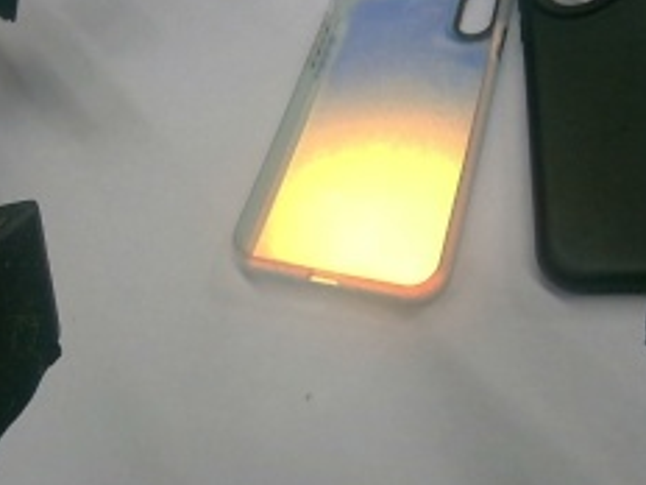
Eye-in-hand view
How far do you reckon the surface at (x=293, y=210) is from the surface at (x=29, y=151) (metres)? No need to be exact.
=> About 0.14 metres
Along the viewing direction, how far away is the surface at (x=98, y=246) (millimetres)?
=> About 235 millimetres
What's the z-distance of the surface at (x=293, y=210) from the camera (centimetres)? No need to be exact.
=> About 22 centimetres
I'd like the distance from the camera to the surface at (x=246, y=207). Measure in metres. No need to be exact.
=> About 0.22 metres
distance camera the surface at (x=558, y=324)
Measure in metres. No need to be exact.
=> About 0.17 metres
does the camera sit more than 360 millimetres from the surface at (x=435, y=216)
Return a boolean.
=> False
